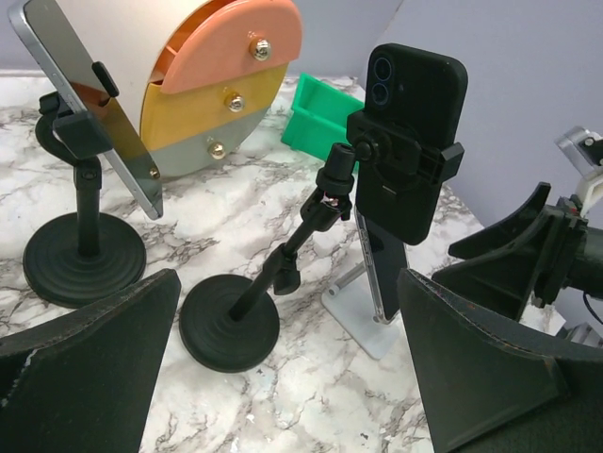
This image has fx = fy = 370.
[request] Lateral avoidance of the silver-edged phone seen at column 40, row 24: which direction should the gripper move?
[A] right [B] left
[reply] A
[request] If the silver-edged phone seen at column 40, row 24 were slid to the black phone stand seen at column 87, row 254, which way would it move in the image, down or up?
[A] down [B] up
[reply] A
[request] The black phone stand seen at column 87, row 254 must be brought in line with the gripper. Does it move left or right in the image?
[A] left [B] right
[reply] B
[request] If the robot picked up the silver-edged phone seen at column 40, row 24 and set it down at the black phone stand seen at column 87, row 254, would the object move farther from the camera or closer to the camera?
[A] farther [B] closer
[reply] A
